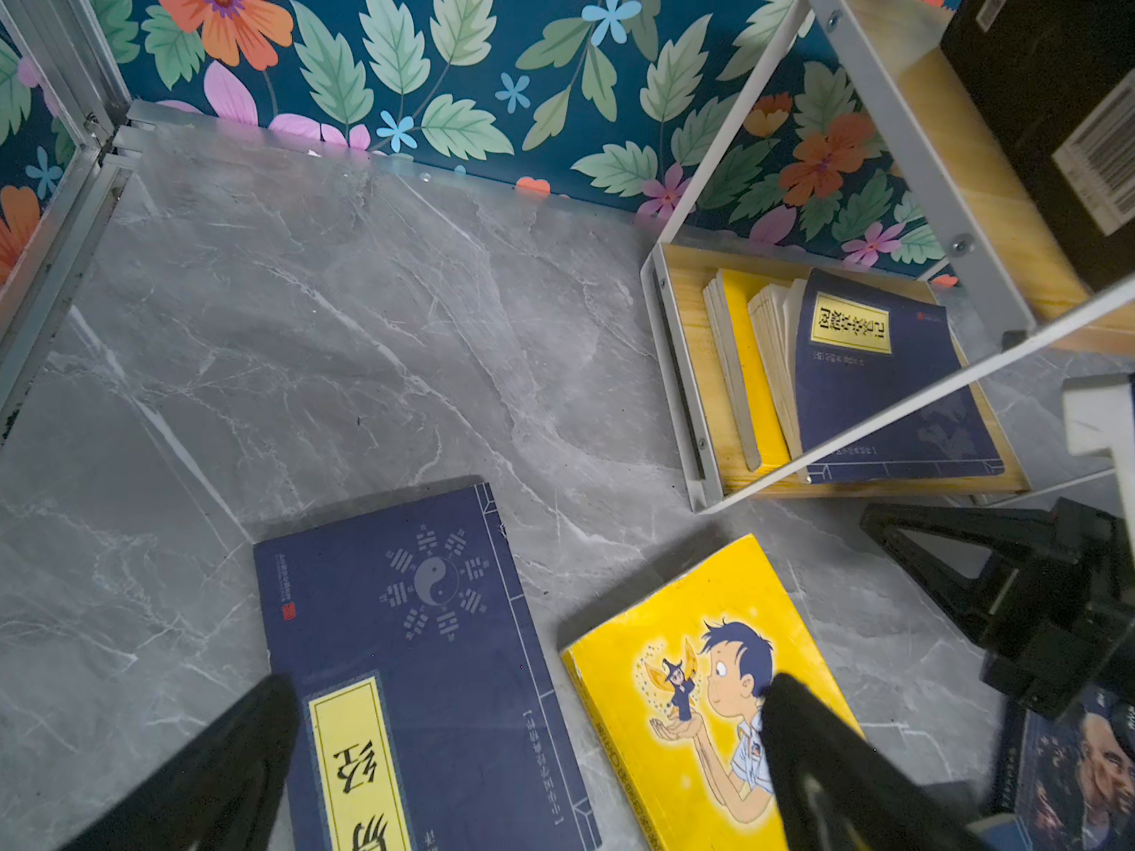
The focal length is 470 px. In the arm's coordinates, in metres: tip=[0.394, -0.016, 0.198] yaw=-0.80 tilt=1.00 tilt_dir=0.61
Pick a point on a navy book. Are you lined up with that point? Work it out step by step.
Navy book: at (434, 760)
Going straight down, the gripper lands at: (443, 714)
Error right in the image ≈ -0.003 m
Error up in the image ≈ -0.018 m
Image right, in the arm's axes = (cos(yaw), sin(yaw)) = (cos(-0.80), sin(-0.80)) = (0.697, -0.717)
Image up, in the arm's axes = (-sin(yaw), cos(yaw)) = (0.717, 0.697)
Move = error right · image right + error up · image up = -0.003 · (0.697, -0.717) + (-0.018) · (0.717, 0.697) = (-0.015, -0.010) m
New position = tip + move = (0.394, -0.016) + (-0.015, -0.010) = (0.379, -0.026) m
Distance to move = √((-0.015)² + (-0.010)²) = 0.018 m
Lined up (within 0.02 m)? 0.018 < 0.02, so yes
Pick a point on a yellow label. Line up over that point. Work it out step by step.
Yellow label: at (363, 805)
Going straight down, the gripper lands at: (443, 714)
Error right in the image ≈ -0.033 m
Error up in the image ≈ -0.033 m
Image right, in the arm's axes = (cos(yaw), sin(yaw)) = (cos(-0.80), sin(-0.80)) = (0.697, -0.717)
Image up, in the arm's axes = (-sin(yaw), cos(yaw)) = (0.717, 0.697)
Move = error right · image right + error up · image up = -0.033 · (0.697, -0.717) + (-0.033) · (0.717, 0.697) = (-0.047, 0.001) m
New position = tip + move = (0.394, -0.016) + (-0.047, 0.001) = (0.347, -0.015) m
Distance to move = √((-0.047)² + 0.001²) = 0.047 m
Already lined up (within 0.02 m)? 0.047 ≥ 0.02, so no
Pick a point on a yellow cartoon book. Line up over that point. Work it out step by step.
Yellow cartoon book: at (670, 671)
Going straight down, the gripper lands at: (443, 714)
Error right in the image ≈ 0.127 m
Error up in the image ≈ 0.019 m
Image right, in the arm's axes = (cos(yaw), sin(yaw)) = (cos(-0.80), sin(-0.80)) = (0.697, -0.717)
Image up, in the arm's axes = (-sin(yaw), cos(yaw)) = (0.717, 0.697)
Move = error right · image right + error up · image up = 0.127 · (0.697, -0.717) + 0.019 · (0.717, 0.697) = (0.102, -0.078) m
New position = tip + move = (0.394, -0.016) + (0.102, -0.078) = (0.496, -0.094) m
Distance to move = √(0.102² + (-0.078)²) = 0.128 m
Already lined up (within 0.02 m)? 0.128 ≥ 0.02, so no
